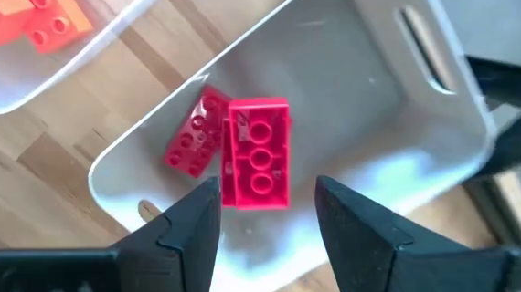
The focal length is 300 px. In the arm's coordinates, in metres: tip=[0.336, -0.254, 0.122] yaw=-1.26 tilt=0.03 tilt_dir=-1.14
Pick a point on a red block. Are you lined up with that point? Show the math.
Red block: pixel (259, 114)
Where the gripper would land: (261, 139)
Offset right in the image ≈ -0.001 m
Offset up in the image ≈ 0.012 m
Image right, in the arm's axes = (cos(yaw), sin(yaw)) = (cos(-1.26), sin(-1.26)) = (0.306, -0.952)
Image up, in the arm's axes = (-sin(yaw), cos(yaw)) = (0.952, 0.306)
Move = offset right × image right + offset up × image up = -0.001 × (0.306, -0.952) + 0.012 × (0.952, 0.306) = (0.011, 0.005) m
Target = tip + move = (0.336, -0.254) + (0.011, 0.005) = (0.347, -0.249) m
Length of the move = √(0.011² + 0.005²) = 0.012 m
Lined up (within 0.02 m)? 0.012 < 0.02, so yes
